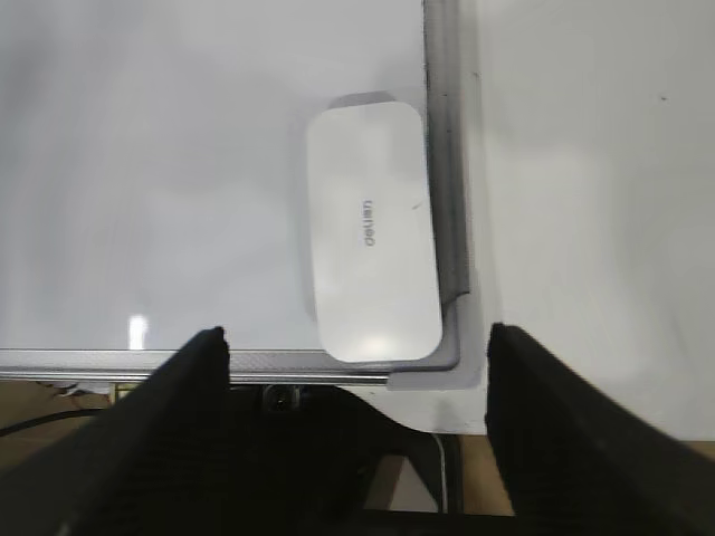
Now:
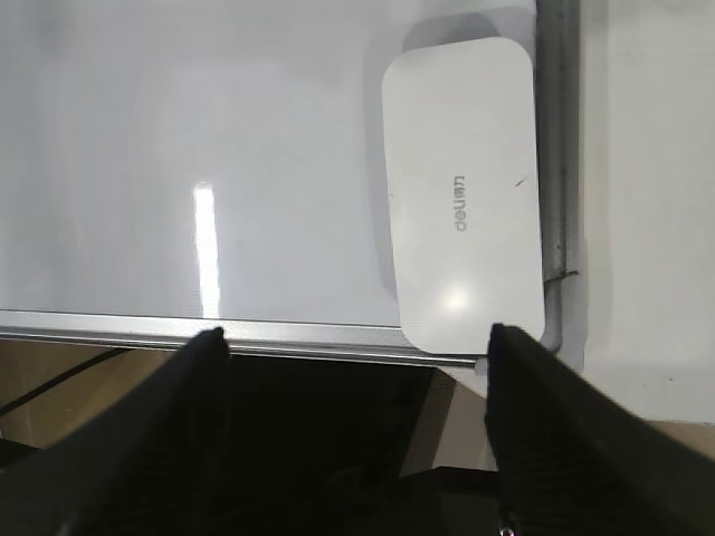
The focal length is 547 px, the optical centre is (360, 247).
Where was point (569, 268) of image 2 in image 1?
[462, 289]
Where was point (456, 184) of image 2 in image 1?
[365, 207]
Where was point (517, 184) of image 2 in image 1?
[414, 208]
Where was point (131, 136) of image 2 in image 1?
[81, 186]
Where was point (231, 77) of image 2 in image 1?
[180, 137]
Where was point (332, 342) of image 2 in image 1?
[255, 367]
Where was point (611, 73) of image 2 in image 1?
[486, 138]
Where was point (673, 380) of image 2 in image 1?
hidden
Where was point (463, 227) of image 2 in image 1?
[371, 242]
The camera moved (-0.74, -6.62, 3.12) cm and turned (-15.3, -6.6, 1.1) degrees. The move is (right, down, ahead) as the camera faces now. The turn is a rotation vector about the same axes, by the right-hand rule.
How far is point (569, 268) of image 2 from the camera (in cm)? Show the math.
Match in image 1: (462, 289)
Lens distortion: small
Without the rotation = (462, 289) rotated by (15.3, 6.6, -1.1) degrees = (531, 138)
Shift in y = 138 - 268 = -130 px
Pixels from centre = 138 - 247 = -109 px
Depth = (focal length * move down - pixels from centre * move ahead) / shift = (547 * (-6.62) - (-109) * 3.12) / (-130) = (-3621.14 - (-340.08)) / (-130) = -3281.06 / (-130) = 25.2 cm
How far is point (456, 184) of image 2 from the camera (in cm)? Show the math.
Match in image 1: (365, 207)
Lens distortion: small
Without the rotation = (365, 207) rotated by (15.3, 6.6, -1.1) degrees = (429, 52)
Shift in y = 52 - 184 = -132 px
Pixels from centre = 52 - 247 = -195 px
Depth = (focal length * move down - pixels from centre * move ahead) / shift = (547 * (-6.62) - (-195) * 3.12) / (-132) = (-3621.14 - (-608.4)) / (-132) = -3012.74 / (-132) = 22.8 cm
